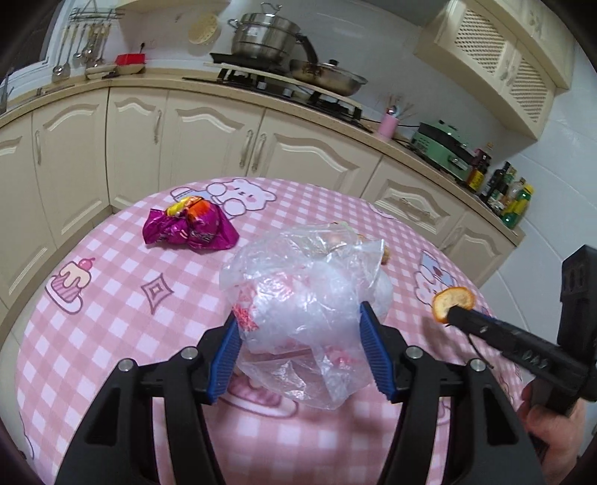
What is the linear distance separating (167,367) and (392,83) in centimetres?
134.4

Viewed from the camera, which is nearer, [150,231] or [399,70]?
[150,231]

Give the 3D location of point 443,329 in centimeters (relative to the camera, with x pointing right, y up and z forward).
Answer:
(15.9, -8.9, 21.0)

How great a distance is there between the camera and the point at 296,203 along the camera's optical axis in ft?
0.972

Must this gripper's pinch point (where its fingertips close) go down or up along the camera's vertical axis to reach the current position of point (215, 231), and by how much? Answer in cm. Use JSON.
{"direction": "up", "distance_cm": 5.0}

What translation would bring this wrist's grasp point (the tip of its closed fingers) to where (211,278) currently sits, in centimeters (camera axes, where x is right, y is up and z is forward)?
(-6.8, 1.3, 3.6)

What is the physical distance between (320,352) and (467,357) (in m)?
0.210

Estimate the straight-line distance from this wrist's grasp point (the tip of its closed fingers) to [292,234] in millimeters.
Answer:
44

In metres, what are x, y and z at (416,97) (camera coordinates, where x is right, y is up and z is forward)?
(0.619, 0.812, 0.915)

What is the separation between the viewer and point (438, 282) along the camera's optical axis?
0.912 ft

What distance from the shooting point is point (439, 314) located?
0.173 meters

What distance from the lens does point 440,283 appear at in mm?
280

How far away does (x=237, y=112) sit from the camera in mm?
638

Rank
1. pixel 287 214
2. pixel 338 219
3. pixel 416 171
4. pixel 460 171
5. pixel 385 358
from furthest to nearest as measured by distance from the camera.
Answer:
pixel 460 171
pixel 416 171
pixel 338 219
pixel 287 214
pixel 385 358

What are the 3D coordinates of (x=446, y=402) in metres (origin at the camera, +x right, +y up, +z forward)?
(0.130, -0.136, 0.139)

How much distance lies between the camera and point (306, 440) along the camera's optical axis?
0.099 metres

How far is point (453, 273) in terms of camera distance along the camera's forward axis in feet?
1.049

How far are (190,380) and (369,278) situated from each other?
0.319ft

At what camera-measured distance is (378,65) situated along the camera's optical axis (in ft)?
2.801

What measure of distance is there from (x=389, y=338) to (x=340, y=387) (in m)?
0.051

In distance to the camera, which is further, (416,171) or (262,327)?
(416,171)

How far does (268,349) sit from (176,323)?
0.072 metres

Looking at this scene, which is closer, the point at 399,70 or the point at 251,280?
the point at 251,280

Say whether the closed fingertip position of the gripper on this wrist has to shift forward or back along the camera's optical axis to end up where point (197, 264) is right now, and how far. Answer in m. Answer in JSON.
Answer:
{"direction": "forward", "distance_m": 0.040}

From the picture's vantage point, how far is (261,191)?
11.44 inches

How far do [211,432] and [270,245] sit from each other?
11.3 centimetres

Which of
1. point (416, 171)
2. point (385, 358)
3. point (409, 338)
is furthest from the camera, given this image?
point (416, 171)
